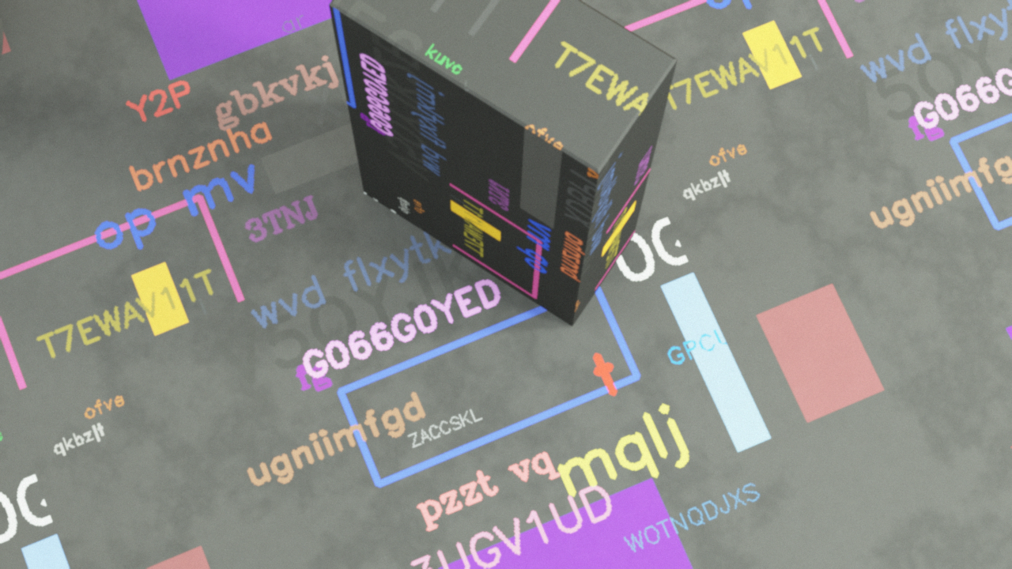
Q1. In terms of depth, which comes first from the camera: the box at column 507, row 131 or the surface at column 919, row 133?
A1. the box at column 507, row 131

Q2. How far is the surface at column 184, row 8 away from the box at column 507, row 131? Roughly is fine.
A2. 22cm

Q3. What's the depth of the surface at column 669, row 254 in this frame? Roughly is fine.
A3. 70cm

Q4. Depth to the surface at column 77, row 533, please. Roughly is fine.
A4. 67cm

